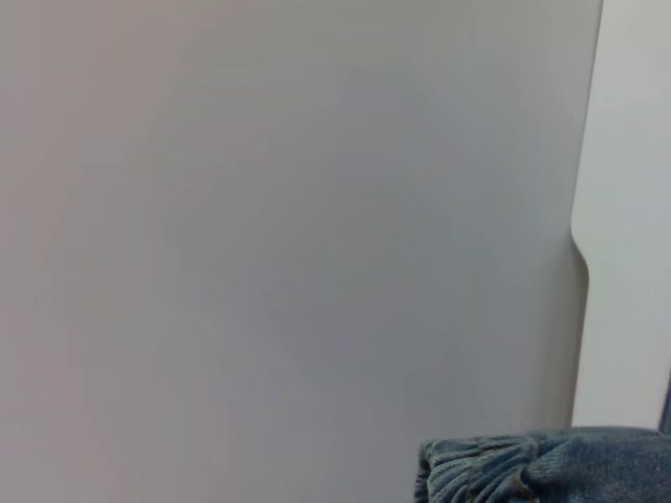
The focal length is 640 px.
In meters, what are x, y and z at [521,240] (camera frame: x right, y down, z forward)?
(0.144, -0.010, 0.483)

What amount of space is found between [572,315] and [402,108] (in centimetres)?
20.7

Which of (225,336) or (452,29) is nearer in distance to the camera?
(225,336)

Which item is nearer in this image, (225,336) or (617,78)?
(225,336)

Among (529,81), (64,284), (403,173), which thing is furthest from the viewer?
(529,81)

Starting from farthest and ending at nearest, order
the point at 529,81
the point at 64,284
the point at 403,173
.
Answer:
the point at 529,81 > the point at 403,173 > the point at 64,284

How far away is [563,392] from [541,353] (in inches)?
1.31

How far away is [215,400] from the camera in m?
0.326

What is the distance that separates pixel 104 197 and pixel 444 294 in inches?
8.68

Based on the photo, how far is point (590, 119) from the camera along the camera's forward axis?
553mm

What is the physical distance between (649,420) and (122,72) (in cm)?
36.8

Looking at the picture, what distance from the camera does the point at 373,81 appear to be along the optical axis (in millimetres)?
449

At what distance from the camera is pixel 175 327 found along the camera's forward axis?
32.9 centimetres

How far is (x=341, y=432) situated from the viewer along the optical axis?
361mm

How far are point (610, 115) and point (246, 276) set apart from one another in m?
0.359

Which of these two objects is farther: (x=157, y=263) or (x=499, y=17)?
(x=499, y=17)

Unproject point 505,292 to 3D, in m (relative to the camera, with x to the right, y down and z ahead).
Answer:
(0.126, 0.028, 0.459)

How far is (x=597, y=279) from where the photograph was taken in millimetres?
468

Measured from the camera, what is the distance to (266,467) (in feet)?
1.092

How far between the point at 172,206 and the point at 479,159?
24.8 cm

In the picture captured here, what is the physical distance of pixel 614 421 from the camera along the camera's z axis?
405mm

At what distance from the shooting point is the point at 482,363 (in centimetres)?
43.1

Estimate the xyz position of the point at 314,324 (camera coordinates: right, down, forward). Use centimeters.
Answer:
(-0.9, 4.1, 36.4)
